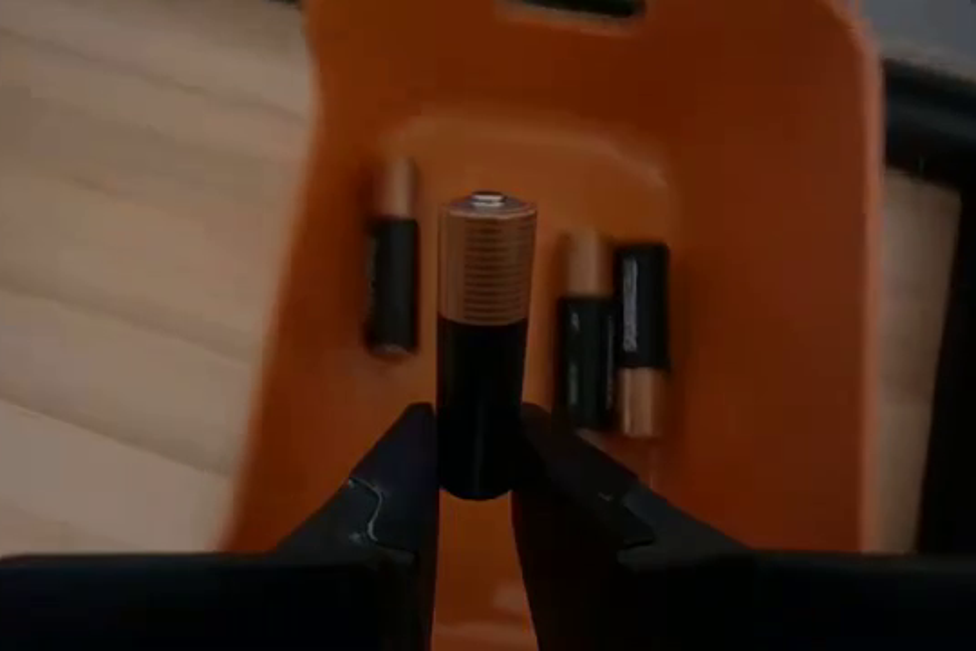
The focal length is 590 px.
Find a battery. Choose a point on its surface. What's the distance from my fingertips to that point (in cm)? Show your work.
Where the fingertips would meet: at (468, 429), depth: about 10.9 cm
Battery: at (393, 225), depth: about 15.2 cm
Ahead = object depth - fingertip depth = 15.2 - 10.9 = 4.3 cm
Right of the fingertips: about -1.5 cm
Down from the fingertips: about -4.5 cm
Straight-line distance = sqrt(ahead^2 + right^2 + down^2) = sqrt(4.3^2 + (-1.5)^2 + (-4.5)^2) = 6.4 cm
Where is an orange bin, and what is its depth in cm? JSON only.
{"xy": [678, 123], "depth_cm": 14.7}
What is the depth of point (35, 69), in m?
0.172
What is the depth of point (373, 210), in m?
0.156
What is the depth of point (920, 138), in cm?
15.6
